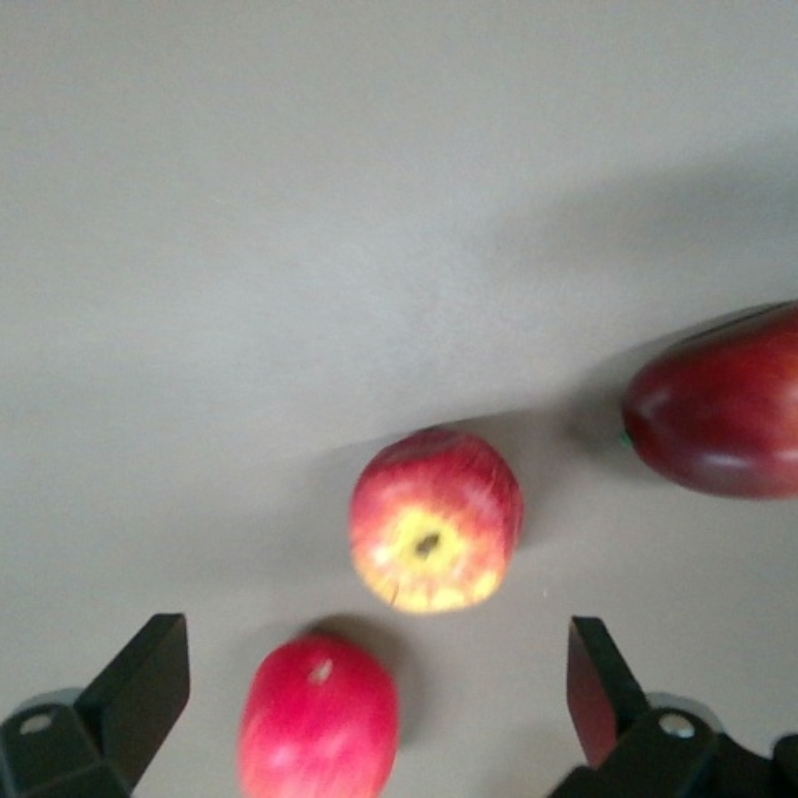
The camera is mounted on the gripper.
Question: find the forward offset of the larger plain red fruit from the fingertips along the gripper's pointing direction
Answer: 9.8 centimetres

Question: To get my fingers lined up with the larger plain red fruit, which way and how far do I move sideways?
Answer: Left: 3.1 centimetres

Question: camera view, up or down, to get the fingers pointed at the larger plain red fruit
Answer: Down

